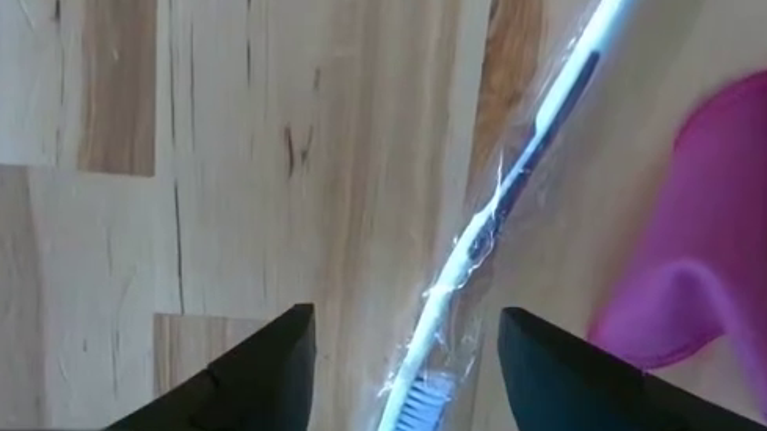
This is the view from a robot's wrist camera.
Prompt: Side offset from my fingertips to the magenta cloth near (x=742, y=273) (cm)? Tell me briefly.
Response: Close to 8.7 cm right.

Prompt: Please report the distance between the fingertips and the toothbrush. Report lengths in cm. Tell me briefly.
Response: The fingertips are 5.4 cm from the toothbrush.

